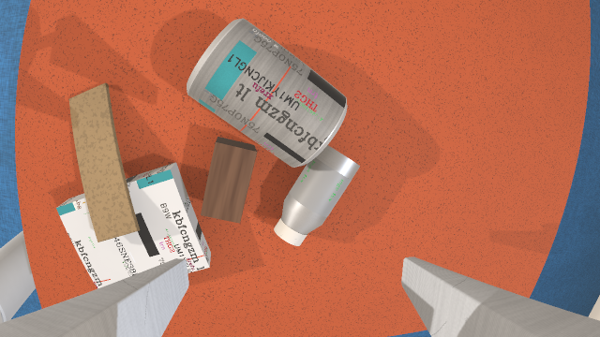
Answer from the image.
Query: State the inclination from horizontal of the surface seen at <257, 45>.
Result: 36 deg
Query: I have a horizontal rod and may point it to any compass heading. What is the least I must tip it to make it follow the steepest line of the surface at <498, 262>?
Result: 0 deg
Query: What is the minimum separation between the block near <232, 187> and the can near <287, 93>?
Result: 6 millimetres
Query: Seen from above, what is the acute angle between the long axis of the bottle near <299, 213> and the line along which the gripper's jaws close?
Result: 57 deg
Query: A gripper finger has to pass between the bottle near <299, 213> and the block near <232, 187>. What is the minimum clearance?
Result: 35 millimetres
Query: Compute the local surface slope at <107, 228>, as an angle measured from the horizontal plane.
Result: 17 deg
